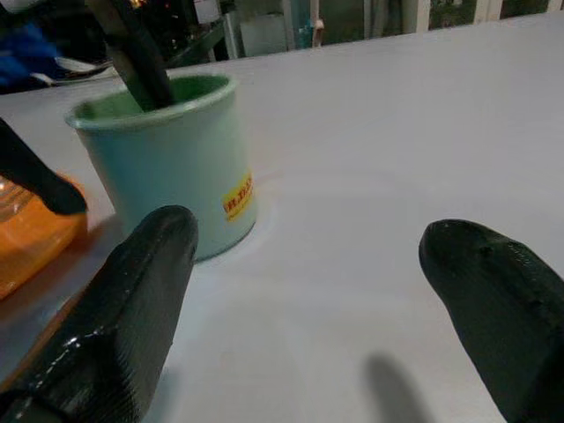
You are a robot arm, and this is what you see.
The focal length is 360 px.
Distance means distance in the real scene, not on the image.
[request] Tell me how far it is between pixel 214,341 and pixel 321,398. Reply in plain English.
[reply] About 5.1cm apart.
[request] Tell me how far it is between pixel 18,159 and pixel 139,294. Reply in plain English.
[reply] About 11.3cm apart.
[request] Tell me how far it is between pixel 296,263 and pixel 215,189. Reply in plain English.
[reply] About 5.6cm apart.
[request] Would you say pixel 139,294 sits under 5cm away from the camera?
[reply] no
